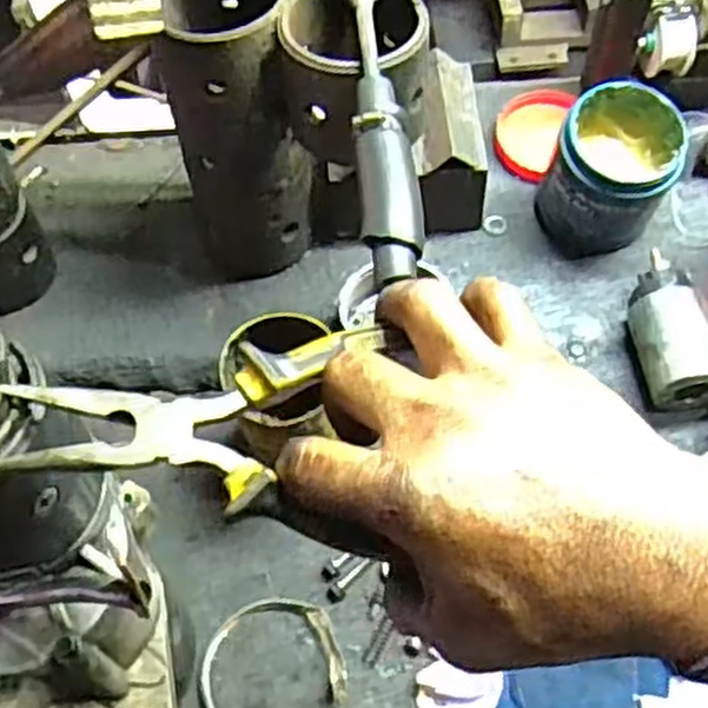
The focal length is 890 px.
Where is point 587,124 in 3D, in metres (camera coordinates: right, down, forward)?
(0.173, -0.170, 0.646)

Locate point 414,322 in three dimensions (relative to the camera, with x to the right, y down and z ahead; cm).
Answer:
(2.1, -1.1, 31.2)

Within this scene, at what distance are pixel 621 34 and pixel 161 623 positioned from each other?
52.5 centimetres

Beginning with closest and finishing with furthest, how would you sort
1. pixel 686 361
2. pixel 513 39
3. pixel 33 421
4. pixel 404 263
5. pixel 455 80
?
1. pixel 33 421
2. pixel 404 263
3. pixel 686 361
4. pixel 455 80
5. pixel 513 39

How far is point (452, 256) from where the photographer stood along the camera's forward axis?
0.687m

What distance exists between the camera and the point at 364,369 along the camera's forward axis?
12.15 inches

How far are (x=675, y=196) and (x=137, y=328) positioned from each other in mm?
427

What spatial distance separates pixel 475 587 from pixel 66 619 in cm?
19.8

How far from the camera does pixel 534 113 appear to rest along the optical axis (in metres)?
0.712

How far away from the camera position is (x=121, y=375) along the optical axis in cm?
66.4

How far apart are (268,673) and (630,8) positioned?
0.522 metres

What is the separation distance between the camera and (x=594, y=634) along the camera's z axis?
0.272 metres

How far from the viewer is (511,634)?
27.9 cm

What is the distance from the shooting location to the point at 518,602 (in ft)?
0.892

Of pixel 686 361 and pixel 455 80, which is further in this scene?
pixel 455 80

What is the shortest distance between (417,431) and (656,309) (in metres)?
0.376

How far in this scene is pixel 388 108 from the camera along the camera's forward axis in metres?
0.454

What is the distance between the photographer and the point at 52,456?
318 mm

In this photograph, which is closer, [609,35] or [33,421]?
[33,421]

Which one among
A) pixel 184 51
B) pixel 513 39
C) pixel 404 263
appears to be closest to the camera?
pixel 404 263

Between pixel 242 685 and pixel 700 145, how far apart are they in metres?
0.514

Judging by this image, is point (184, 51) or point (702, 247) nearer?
point (184, 51)

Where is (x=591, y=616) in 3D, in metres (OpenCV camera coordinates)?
(0.072, 0.079, 0.269)
